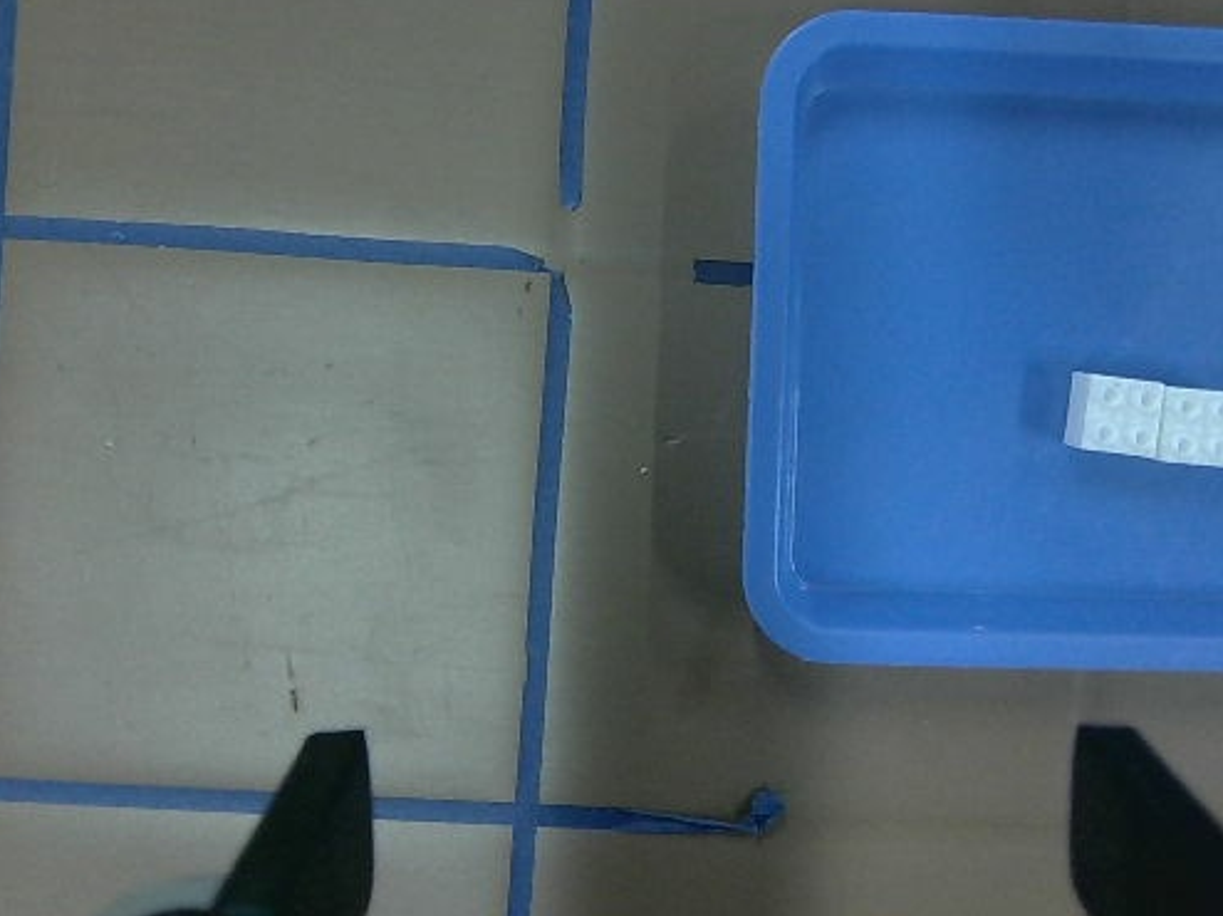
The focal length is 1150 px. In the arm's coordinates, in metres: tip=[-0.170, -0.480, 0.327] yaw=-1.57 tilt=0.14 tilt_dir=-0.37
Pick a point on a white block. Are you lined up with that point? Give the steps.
White block: at (1112, 417)
Where the gripper would land: (632, 478)
Gap right in the picture ~ 0.204 m
Gap up in the picture ~ 0.024 m
Picture right, in the arm's axes = (cos(yaw), sin(yaw)) = (cos(-1.57), sin(-1.57)) = (0.001, -1.000)
Picture up, in the arm's axes = (-sin(yaw), cos(yaw)) = (1.000, 0.001)
Move = gap right * picture right + gap up * picture up = 0.204 * (0.001, -1.000) + 0.024 * (1.000, 0.001) = (0.024, -0.204) m
Goal = tip + move = (-0.170, -0.480) + (0.024, -0.204) = (-0.146, -0.684) m
Length of the move = sqrt(0.024**2 + (-0.204)**2) = 0.205 m
Lined up (within 0.02 m)? 0.205 >= 0.02, so no
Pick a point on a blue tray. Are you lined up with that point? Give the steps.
Blue tray: at (1008, 206)
Where the gripper would land: (632, 478)
Gap right in the picture ~ 0.168 m
Gap up in the picture ~ 0.117 m
Picture right, in the arm's axes = (cos(yaw), sin(yaw)) = (cos(-1.57), sin(-1.57)) = (0.001, -1.000)
Picture up, in the arm's axes = (-sin(yaw), cos(yaw)) = (1.000, 0.001)
Move = gap right * picture right + gap up * picture up = 0.168 * (0.001, -1.000) + 0.117 * (1.000, 0.001) = (0.117, -0.168) m
Goal = tip + move = (-0.170, -0.480) + (0.117, -0.168) = (-0.053, -0.648) m
Length of the move = sqrt(0.117**2 + (-0.168)**2) = 0.205 m
Lined up (within 0.02 m)? 0.205 >= 0.02, so no
